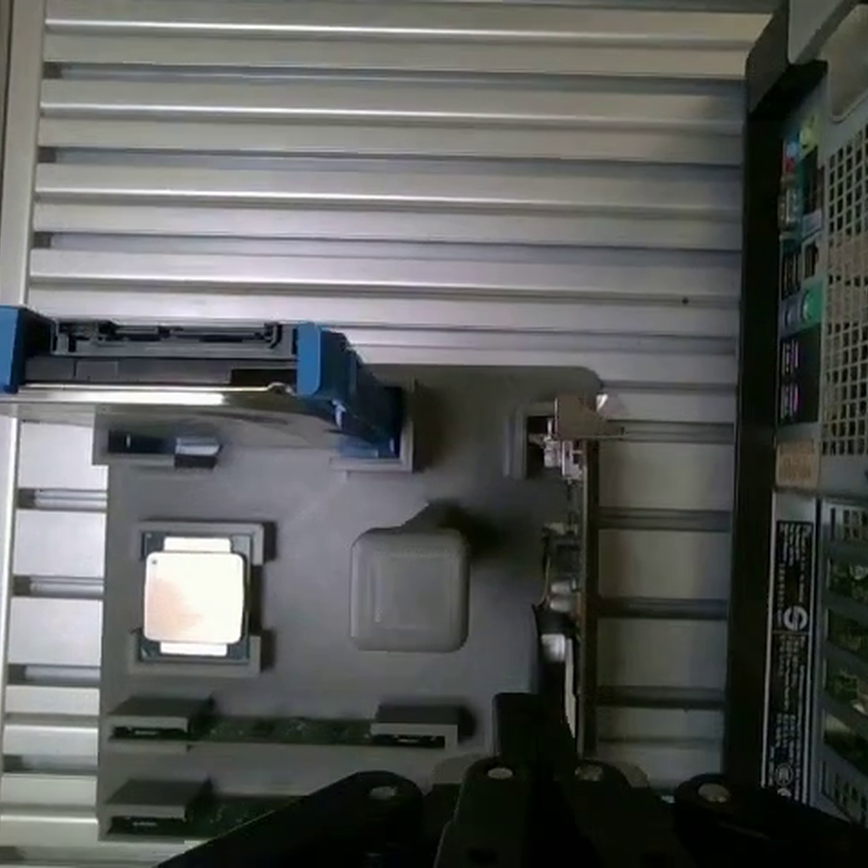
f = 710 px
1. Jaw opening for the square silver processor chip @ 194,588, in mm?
approximately 42 mm
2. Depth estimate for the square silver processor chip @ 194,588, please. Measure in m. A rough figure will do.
approximately 0.30 m
